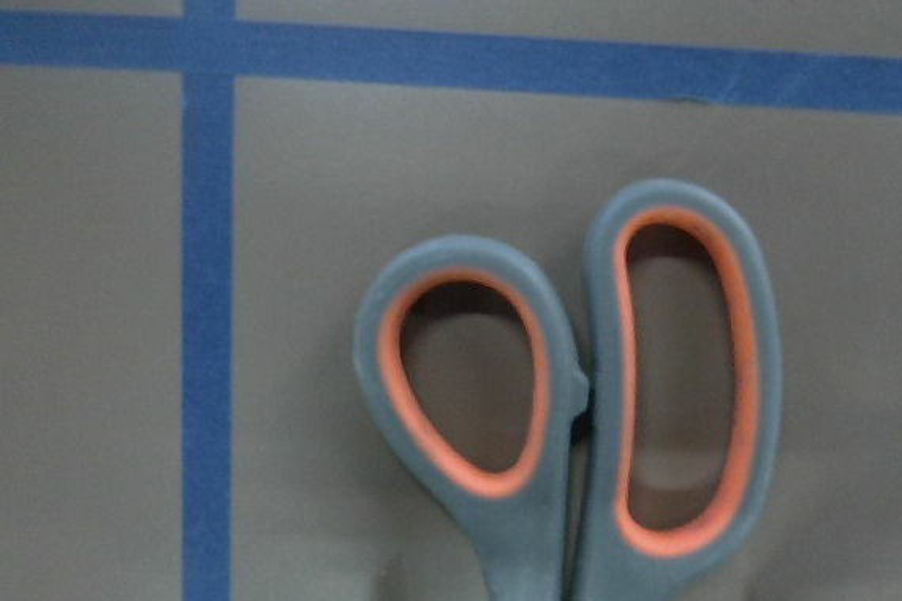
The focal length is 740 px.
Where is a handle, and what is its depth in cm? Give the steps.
Pixel: (630, 565)
Opposite edges: (590, 455), (771, 465)
Apparent size = √((771 − 590)² + (465 − 455)²) = 181 px
Real size ≈ 3.6 cm
Depth = focal length × real size ÷ apparent size = 740 × 3.6 ÷ 181 = 14.7 cm
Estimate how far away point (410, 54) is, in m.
0.139
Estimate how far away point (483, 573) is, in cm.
14.7
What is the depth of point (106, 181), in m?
0.143
